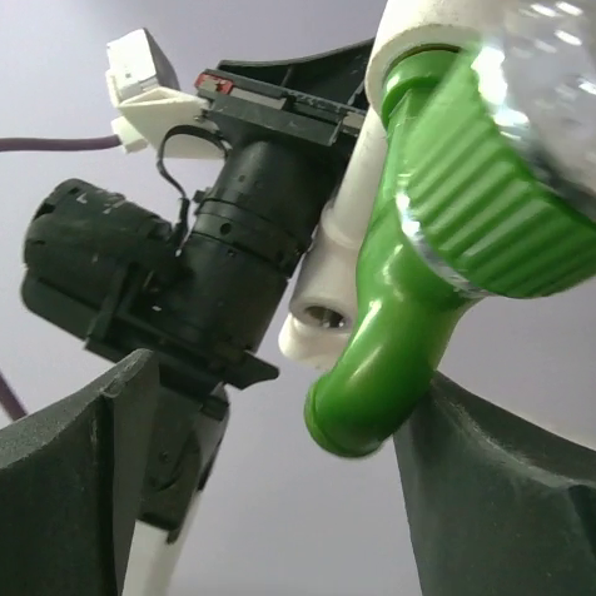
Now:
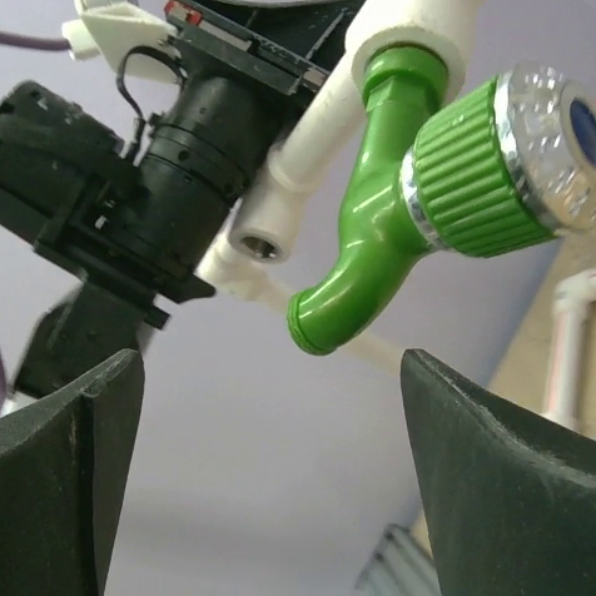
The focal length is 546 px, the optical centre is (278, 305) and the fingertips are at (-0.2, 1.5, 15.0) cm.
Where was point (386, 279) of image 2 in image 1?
[419, 347]
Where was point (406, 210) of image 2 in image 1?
[414, 250]
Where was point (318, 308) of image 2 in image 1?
[334, 395]
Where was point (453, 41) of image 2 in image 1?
[481, 31]
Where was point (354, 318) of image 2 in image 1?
[387, 402]
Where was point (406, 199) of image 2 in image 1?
[410, 235]
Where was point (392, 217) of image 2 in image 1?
[404, 262]
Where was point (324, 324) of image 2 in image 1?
[344, 415]
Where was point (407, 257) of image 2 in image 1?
[441, 313]
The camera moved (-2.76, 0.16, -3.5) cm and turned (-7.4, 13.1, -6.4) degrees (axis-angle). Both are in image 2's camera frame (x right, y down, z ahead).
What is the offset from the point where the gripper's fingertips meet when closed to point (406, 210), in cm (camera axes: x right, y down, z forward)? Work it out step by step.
In image 1: (414, 250)
Lens distortion: small
Without the rotation = (414, 250) rotated by (7.4, -13.1, 6.4) degrees = (297, 189)
Parallax in x = 297 - 406 = -109 px
Pixels from centre = 297 - 278 = 19 px
Depth = (focal length * move right - pixels from centre * move ahead) / parallax = (546 * (-2.76) - 19 * (-3.5)) / (-109) = (-1506.96 - (-66.5)) / (-109) = -1440.46 / (-109) = 13.2 cm
Right of the camera = (x - centre x) * depth / focal length = (406 - 278) * 13.2 / 546 = 3.1 cm
Down from the camera = (y - centre y) * depth / focal length = (210 - 305) * 13.2 / 546 = -2.3 cm
Offset = (right, down, depth) - fingertips = (3.1, -2.3, 13.2) - (-0.2, 1.5, 15.0) = (3.3, -3.8, -1.8) cm
If I closed now, would that point be between the fingertips? no
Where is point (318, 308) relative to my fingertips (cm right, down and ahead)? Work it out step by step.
In image 1: (334, 395)
Lens distortion: small
Without the rotation = (334, 395) rotated by (7.4, -13.1, 6.4) degrees = (202, 322)
Parallax in x = 202 - 318 = -116 px
Pixels from centre = 202 - 278 = -76 px
Depth = (focal length * move right - pixels from centre * move ahead) / parallax = (546 * (-2.76) - (-76) * (-3.5)) / (-116) = (-1506.96 - 266) / (-116) = -1772.96 / (-116) = 15.3 cm
Right of the camera = (x - centre x) * depth / focal length = (318 - 278) * 15.3 / 546 = 1.1 cm
Down from the camera = (y - centre y) * depth / focal length = (308 - 305) * 15.3 / 546 = 0.1 cm
Offset = (right, down, depth) - fingertips = (1.1, 0.1, 15.3) - (-0.2, 1.5, 15.0) = (1.3, -1.4, 0.3) cm
If I closed now, would that point be between the fingertips? maybe
